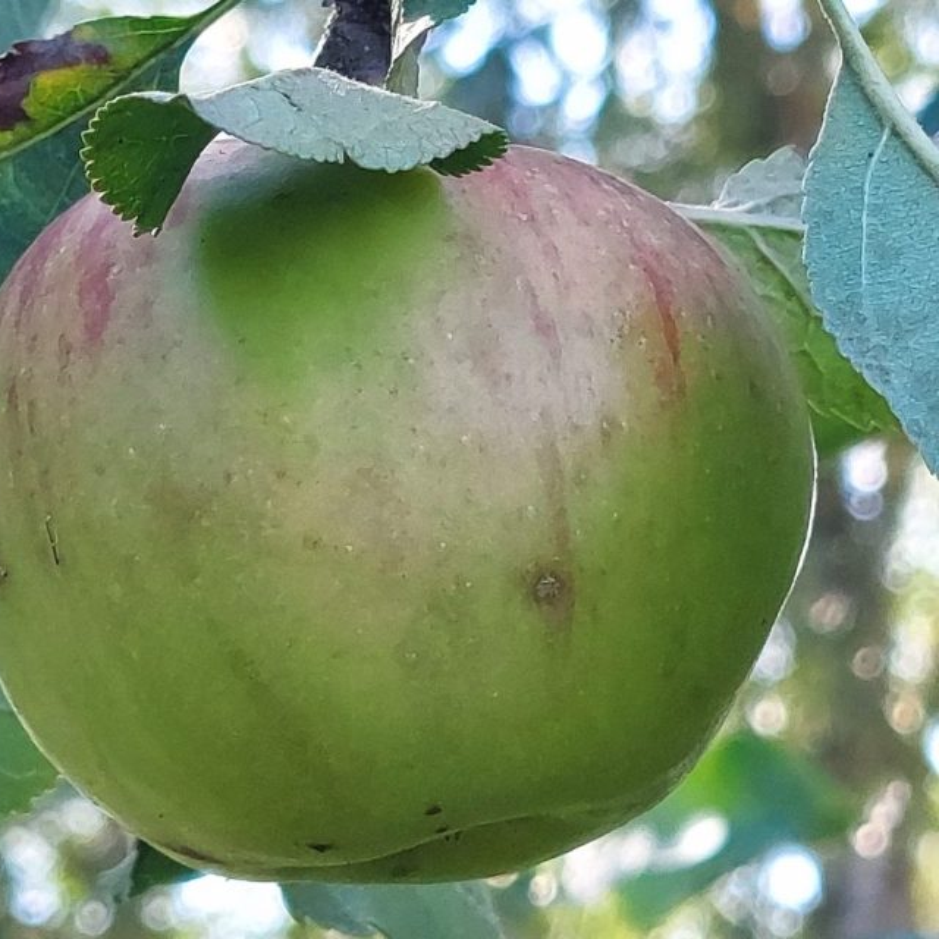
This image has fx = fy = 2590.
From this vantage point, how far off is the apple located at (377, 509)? 22 cm.
